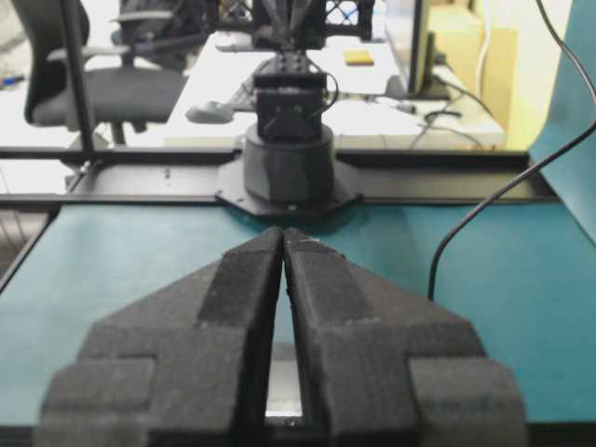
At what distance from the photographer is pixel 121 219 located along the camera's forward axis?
770 millimetres

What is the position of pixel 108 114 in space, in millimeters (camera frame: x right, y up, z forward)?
(-581, 362, 1892)

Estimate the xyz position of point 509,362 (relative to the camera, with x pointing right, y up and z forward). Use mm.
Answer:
(201, -124, 562)

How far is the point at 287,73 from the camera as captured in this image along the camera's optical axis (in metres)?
0.649

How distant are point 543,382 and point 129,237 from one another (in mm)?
480

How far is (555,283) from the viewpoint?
673 mm

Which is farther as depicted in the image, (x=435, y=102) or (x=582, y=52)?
(x=435, y=102)

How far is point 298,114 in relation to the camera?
2.227 feet

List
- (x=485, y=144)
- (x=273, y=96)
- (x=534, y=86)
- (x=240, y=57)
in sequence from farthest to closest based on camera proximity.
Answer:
(x=534, y=86)
(x=240, y=57)
(x=485, y=144)
(x=273, y=96)

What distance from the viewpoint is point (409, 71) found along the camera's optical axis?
1250 mm

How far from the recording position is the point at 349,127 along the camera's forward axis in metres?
1.091

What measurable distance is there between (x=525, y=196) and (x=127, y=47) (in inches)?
62.01

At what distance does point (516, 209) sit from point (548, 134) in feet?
0.420

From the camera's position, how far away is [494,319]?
616 millimetres

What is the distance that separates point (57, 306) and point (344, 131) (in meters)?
0.619

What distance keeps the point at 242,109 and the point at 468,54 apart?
3.363ft

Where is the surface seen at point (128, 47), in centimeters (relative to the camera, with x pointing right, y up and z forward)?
(-56.2, 61.9, 205.6)

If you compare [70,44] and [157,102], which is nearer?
[70,44]

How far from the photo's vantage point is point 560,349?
57.9cm

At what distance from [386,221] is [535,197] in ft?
0.754

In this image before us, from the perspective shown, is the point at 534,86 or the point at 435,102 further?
the point at 534,86

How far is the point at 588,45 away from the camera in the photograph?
0.703 metres

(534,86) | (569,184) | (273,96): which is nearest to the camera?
(273,96)
